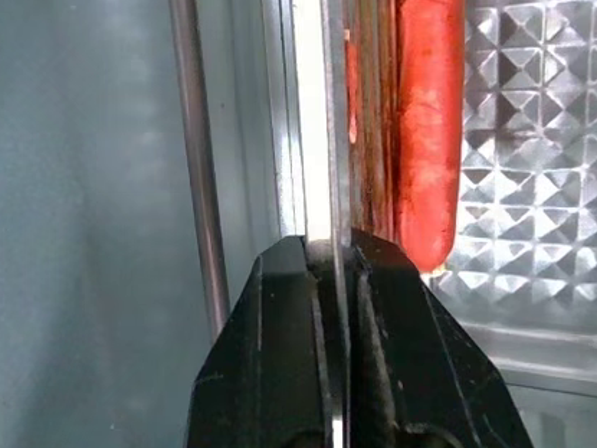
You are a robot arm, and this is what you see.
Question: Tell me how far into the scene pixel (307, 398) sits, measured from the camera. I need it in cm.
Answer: 6 cm

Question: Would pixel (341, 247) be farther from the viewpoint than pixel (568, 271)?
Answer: no

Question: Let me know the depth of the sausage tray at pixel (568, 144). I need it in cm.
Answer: 23 cm

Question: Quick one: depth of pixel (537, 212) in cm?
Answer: 24 cm

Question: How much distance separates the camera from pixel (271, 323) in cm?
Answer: 7 cm

